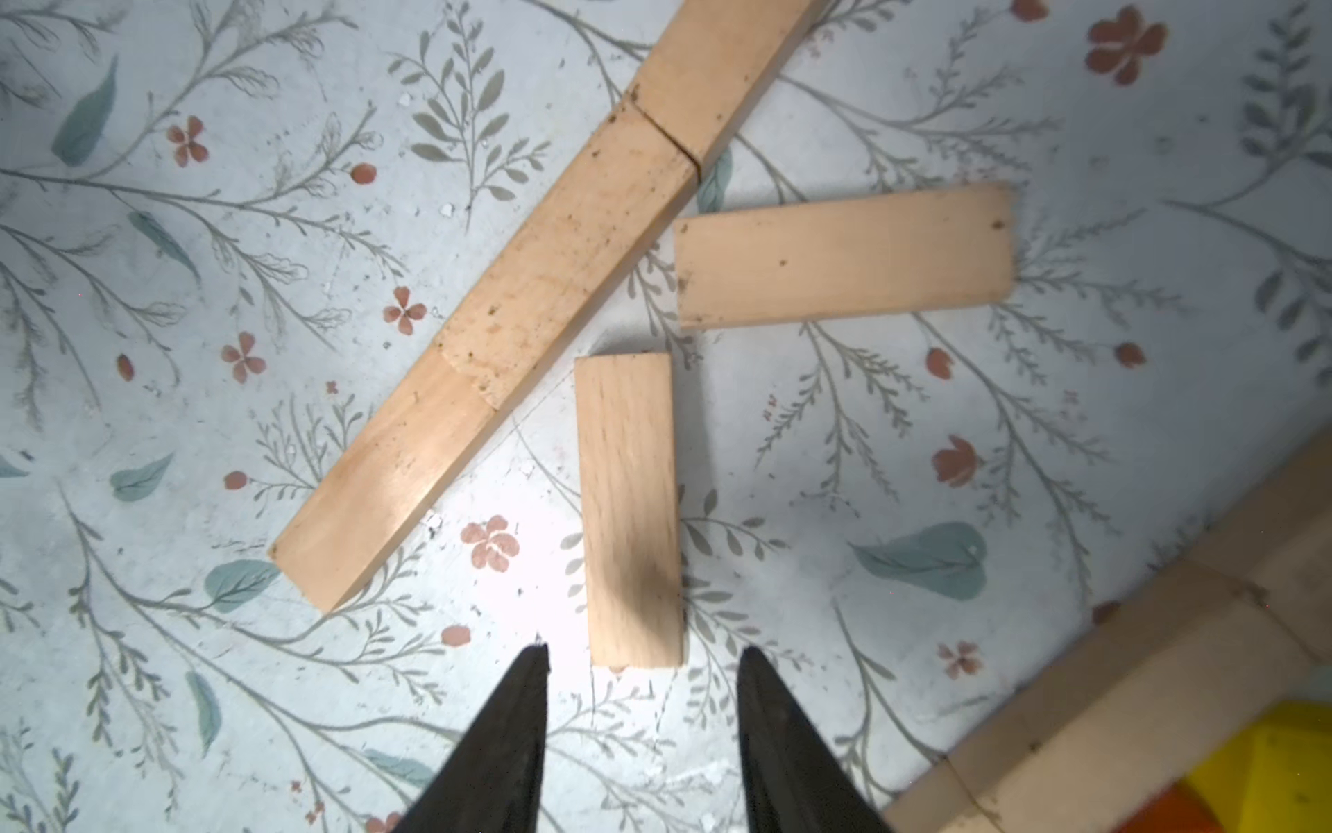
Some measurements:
The overall length of the short plank works out to 75 millimeters.
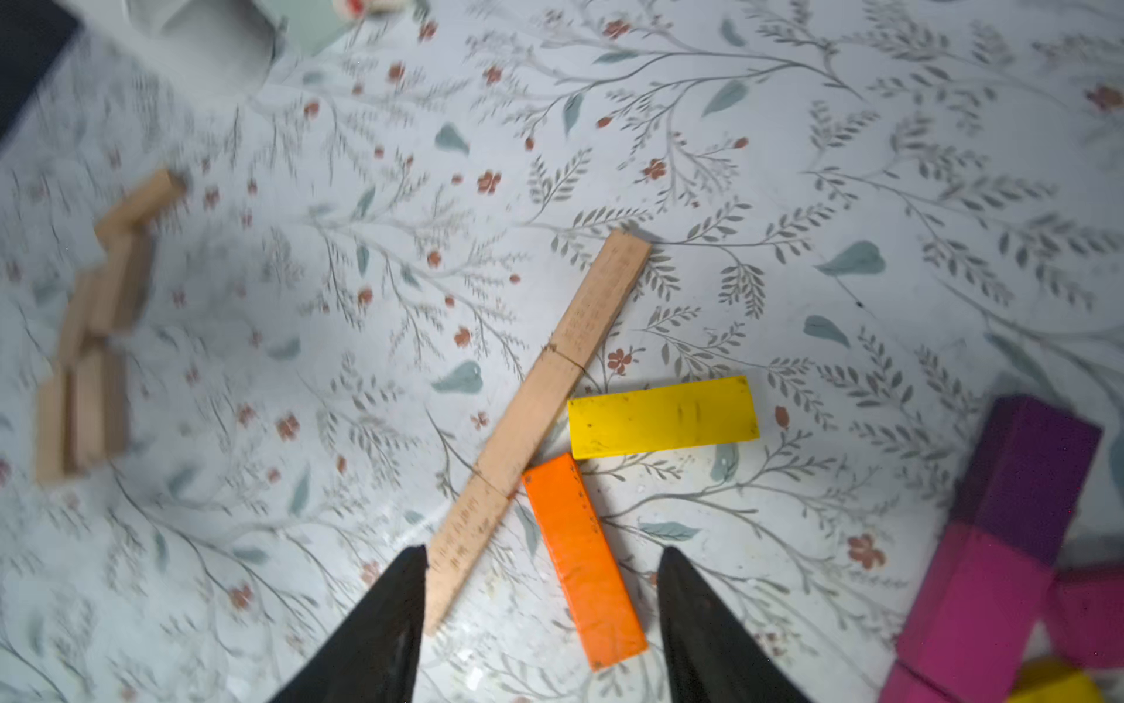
The overall length of the yellow block at <662, 416> works out to 91 millimeters.
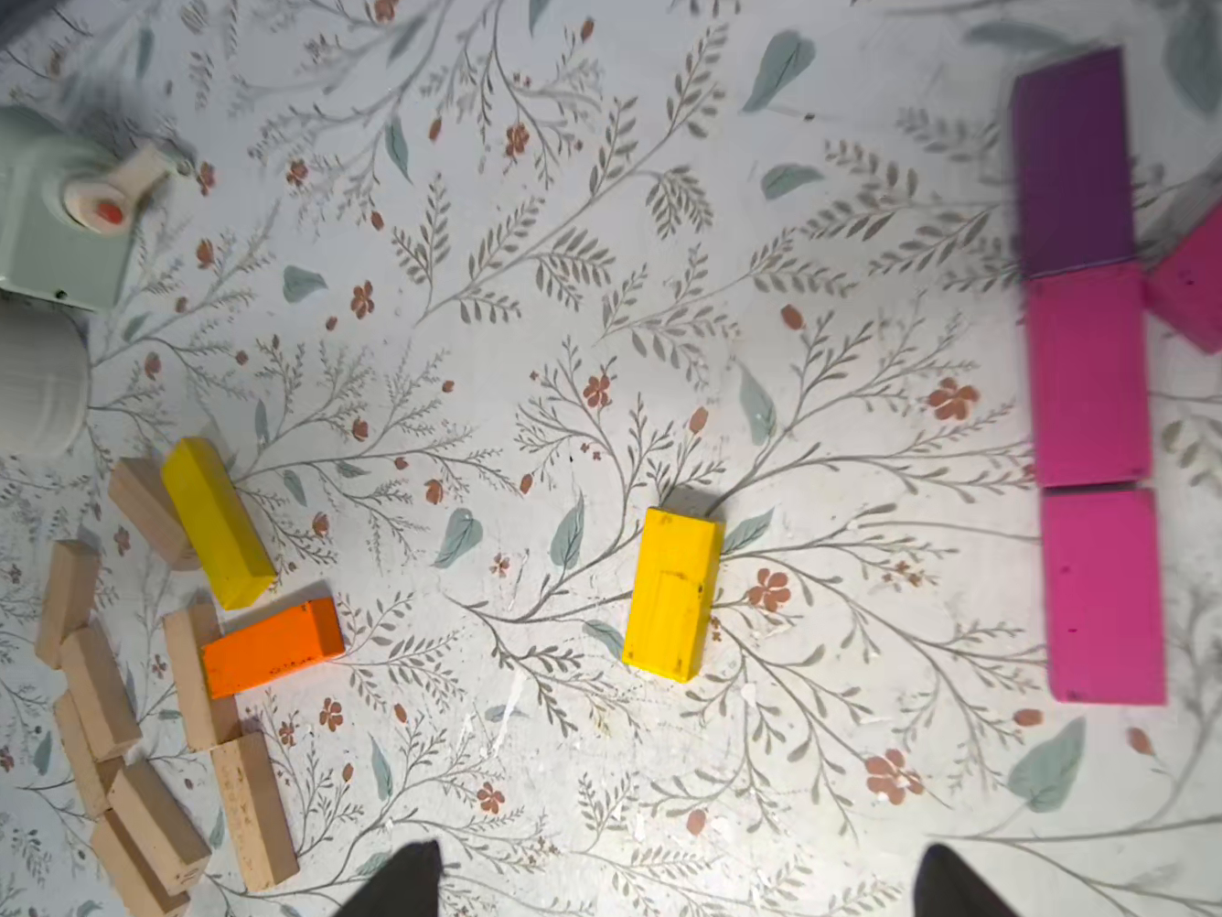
The overall length of the lone yellow painted wooden plank works out to 60 millimeters.
